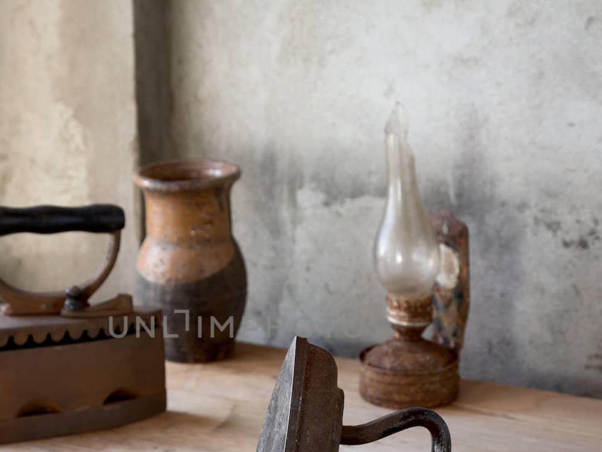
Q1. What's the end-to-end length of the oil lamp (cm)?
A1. about 29 centimetres

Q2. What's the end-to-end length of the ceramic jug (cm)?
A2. about 21 centimetres

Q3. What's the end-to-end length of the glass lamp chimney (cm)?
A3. about 21 centimetres

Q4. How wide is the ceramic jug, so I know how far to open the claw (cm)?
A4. about 11 centimetres

